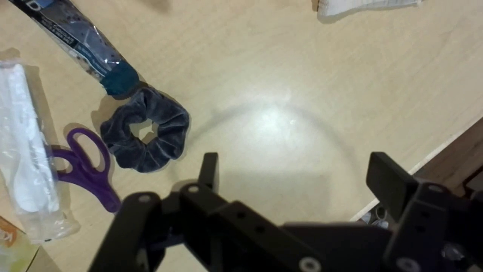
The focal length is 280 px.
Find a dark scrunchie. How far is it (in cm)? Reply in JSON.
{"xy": [143, 157], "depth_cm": 34.1}
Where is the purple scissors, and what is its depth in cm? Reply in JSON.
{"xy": [84, 176], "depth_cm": 33.7}
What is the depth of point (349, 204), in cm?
47.9
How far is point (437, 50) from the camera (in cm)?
41.8
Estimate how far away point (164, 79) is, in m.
0.33
